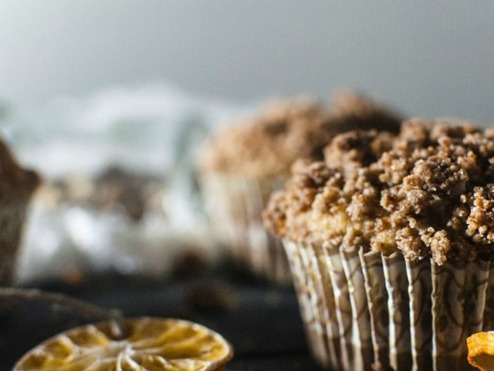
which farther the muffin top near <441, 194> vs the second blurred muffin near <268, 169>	The second blurred muffin.
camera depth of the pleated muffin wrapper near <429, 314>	21.9 centimetres.
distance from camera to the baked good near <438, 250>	20.9 centimetres.
